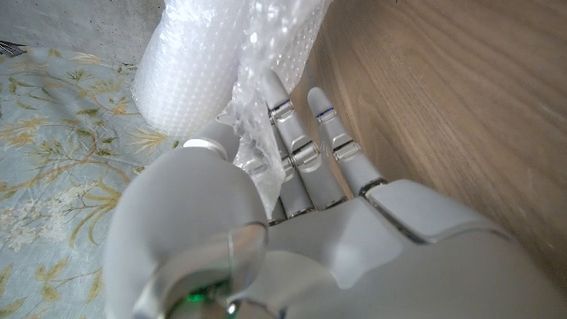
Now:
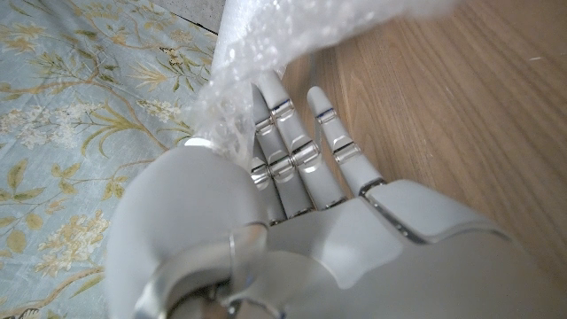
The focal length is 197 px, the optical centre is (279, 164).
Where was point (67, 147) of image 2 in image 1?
[55, 241]
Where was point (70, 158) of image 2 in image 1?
[57, 253]
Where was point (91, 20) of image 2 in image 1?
[94, 98]
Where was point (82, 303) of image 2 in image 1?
out of view
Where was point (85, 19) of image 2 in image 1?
[88, 99]
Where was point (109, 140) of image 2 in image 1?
[100, 222]
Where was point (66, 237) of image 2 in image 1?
out of view
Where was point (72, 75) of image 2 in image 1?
[68, 158]
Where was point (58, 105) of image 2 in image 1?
[51, 193]
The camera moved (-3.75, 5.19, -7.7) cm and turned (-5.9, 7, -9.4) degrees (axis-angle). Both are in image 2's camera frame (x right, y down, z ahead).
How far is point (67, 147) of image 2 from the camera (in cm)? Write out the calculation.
In image 1: (55, 241)
Lens distortion: small, but non-square pixels can throw off triangulation
Estimated depth ≈ 38.2 cm
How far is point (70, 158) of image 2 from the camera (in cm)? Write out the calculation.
In image 1: (57, 253)
Lens distortion: small, but non-square pixels can throw off triangulation
Estimated depth ≈ 37.5 cm
